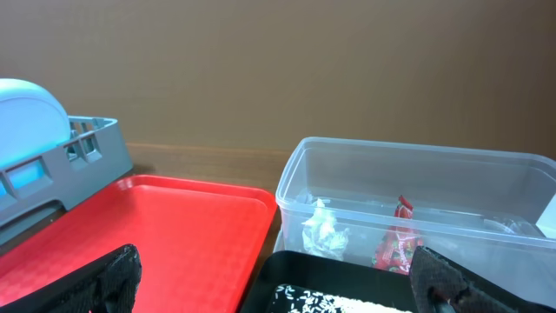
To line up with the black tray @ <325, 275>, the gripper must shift right.
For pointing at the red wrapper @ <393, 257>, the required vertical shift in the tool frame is down.
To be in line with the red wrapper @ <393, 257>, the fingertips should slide 11.3 centimetres right.
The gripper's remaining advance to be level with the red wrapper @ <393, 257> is 13.5 centimetres.
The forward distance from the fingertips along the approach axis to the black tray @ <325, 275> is 14.3 centimetres.
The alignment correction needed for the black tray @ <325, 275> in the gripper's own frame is 5.1 centimetres right and 16.3 centimetres down.
